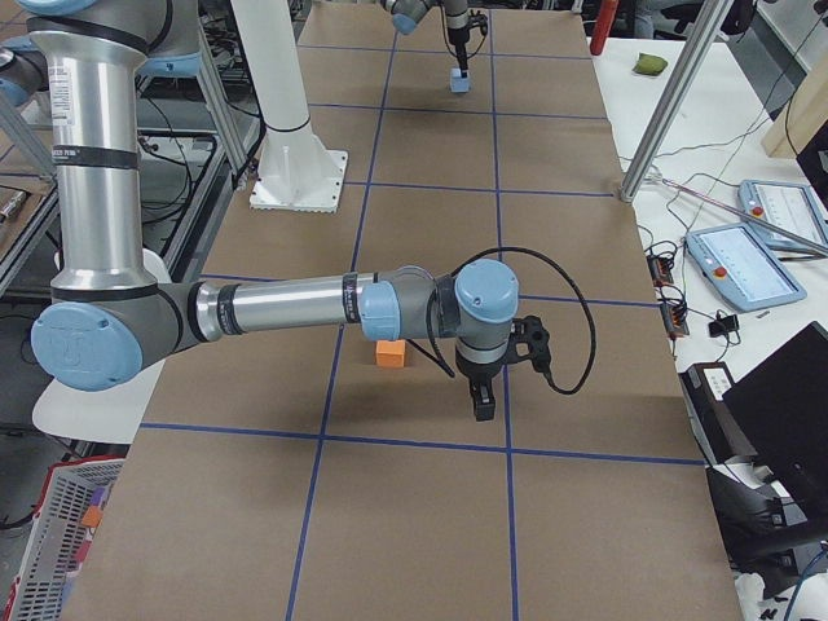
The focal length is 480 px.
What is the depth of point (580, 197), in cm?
144.8
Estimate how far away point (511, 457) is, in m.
0.995
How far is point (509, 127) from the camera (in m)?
1.647
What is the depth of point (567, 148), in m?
1.584
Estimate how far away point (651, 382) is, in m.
1.093
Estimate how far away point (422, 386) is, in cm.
108.7
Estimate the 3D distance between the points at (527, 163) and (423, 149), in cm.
33.9
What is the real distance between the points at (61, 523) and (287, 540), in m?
1.178
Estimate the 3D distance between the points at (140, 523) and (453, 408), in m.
0.659
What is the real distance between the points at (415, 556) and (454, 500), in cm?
12.6
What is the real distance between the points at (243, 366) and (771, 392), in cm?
108.6
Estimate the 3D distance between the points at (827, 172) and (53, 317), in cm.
256.2
